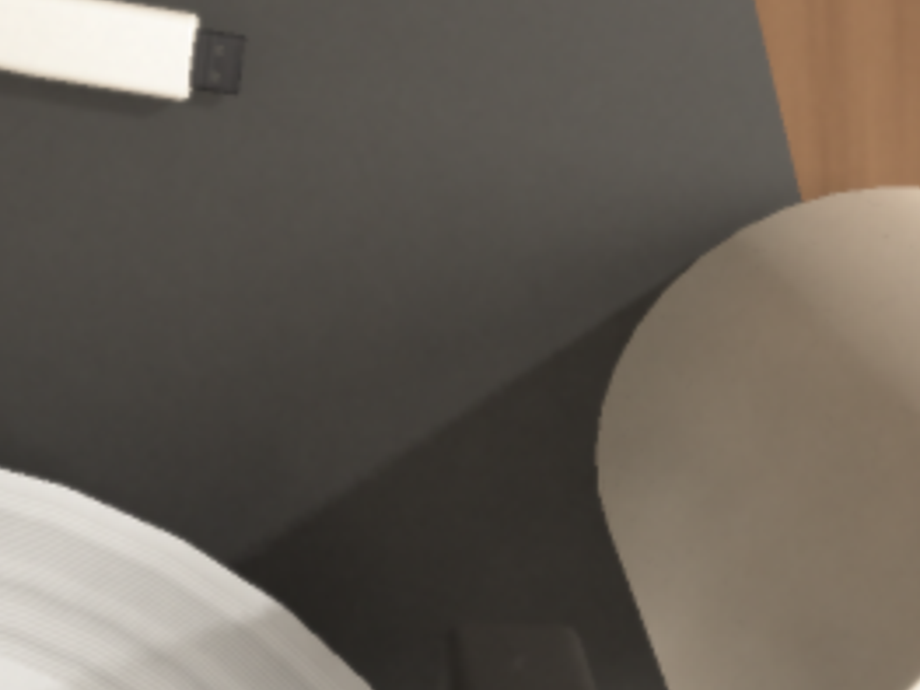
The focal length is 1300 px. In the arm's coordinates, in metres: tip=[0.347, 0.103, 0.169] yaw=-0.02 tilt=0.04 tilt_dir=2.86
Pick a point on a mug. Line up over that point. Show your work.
Mug: pixel (886, 551)
Spot straight below the gripper: (269, 299)
Gap right in the image ≈ 0.061 m
Gap up in the image ≈ 0.004 m
Image right, in the arm's axes = (cos(yaw), sin(yaw)) = (cos(-0.02), sin(-0.02)) = (1.000, -0.020)
Image up, in the arm's axes = (-sin(yaw), cos(yaw)) = (0.020, 1.000)
Move = gap right × image right + gap up × image up = 0.061 × (1.000, -0.020) + 0.004 × (0.020, 1.000) = (0.061, 0.003) m
Goal = tip + move = (0.347, 0.103) + (0.061, 0.003) = (0.408, 0.106) m
Distance to move = √(0.061² + 0.003²) = 0.061 m
Lined up before the move (within 0.02 m)? 0.061 ≥ 0.02, so no
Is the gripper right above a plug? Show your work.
Plug: pixel (110, 43)
Spot straight below the gripper: (269, 299)
Gap right in the image ≈ -0.021 m
Gap up in the image ≈ 0.039 m
Image right, in the arm's axes = (cos(yaw), sin(yaw)) = (cos(-0.02), sin(-0.02)) = (1.000, -0.020)
Image up, in the arm's axes = (-sin(yaw), cos(yaw)) = (0.020, 1.000)
Move = gap right × image right + gap up × image up = -0.021 × (1.000, -0.020) + 0.039 × (0.020, 1.000) = (-0.020, 0.039) m
Goal = tip + move = (0.347, 0.103) + (-0.020, 0.039) = (0.327, 0.142) m
Distance to move = √((-0.020)² + 0.039²) = 0.044 m
Lined up (within 0.02 m)? 0.044 ≥ 0.02, so no
